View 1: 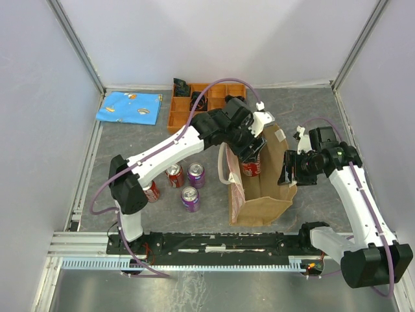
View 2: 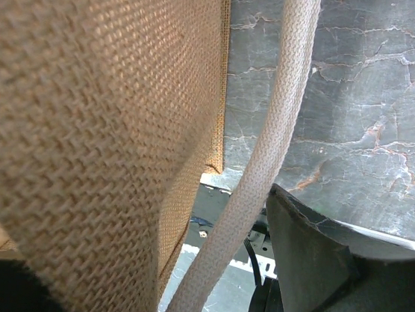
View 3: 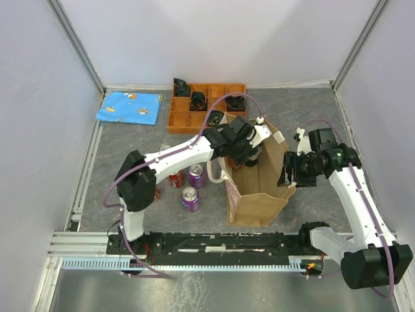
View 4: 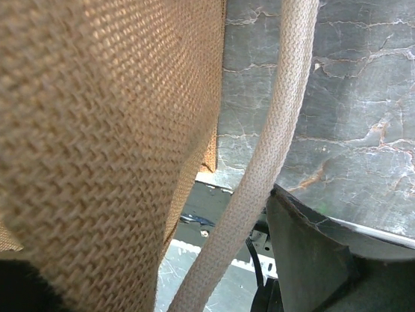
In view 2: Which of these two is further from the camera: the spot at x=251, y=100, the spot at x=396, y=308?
the spot at x=251, y=100
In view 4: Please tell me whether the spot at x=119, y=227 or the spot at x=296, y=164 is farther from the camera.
the spot at x=296, y=164
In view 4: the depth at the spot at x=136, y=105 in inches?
3.6in
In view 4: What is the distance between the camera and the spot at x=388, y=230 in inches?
11.3in
